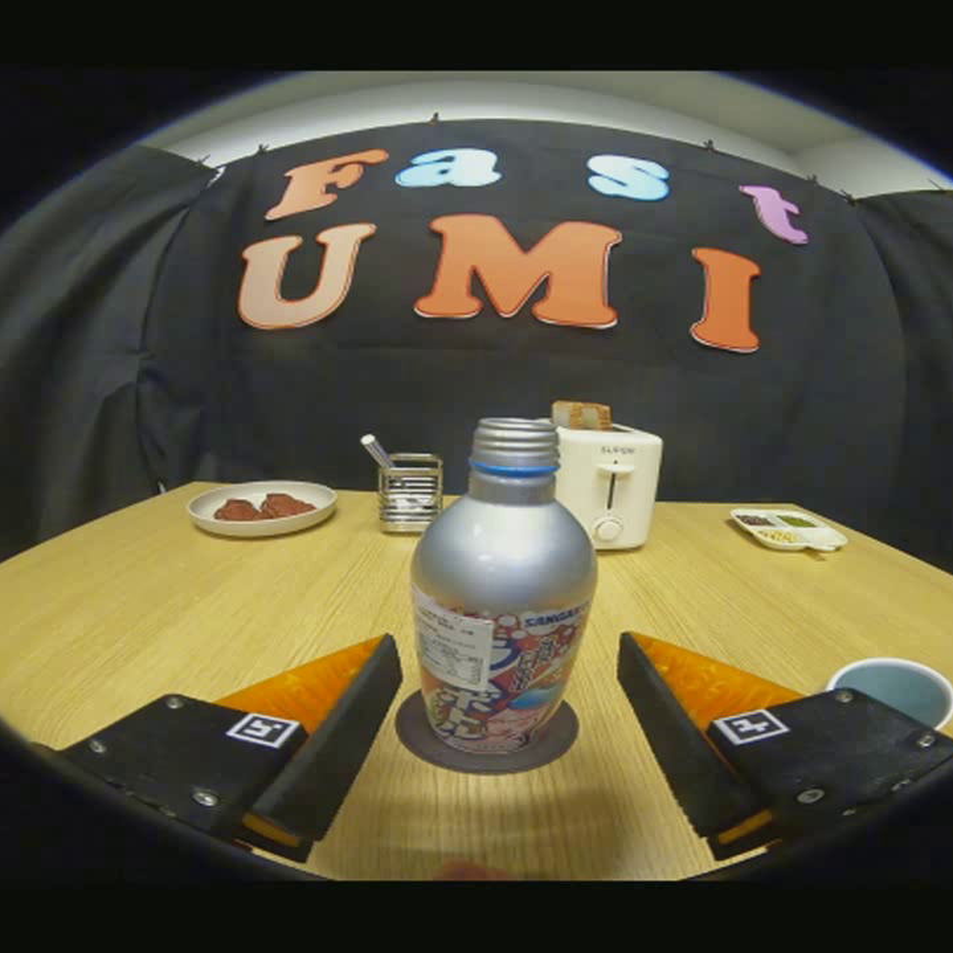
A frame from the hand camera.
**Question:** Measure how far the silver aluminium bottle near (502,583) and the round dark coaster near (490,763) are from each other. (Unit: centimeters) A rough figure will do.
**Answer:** About 12 centimeters, straight-line.

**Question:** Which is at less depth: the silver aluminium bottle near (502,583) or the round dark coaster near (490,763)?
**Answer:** The silver aluminium bottle is nearer the lens.

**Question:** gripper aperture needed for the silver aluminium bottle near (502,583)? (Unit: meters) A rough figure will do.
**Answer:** Just about 0.06 meters.

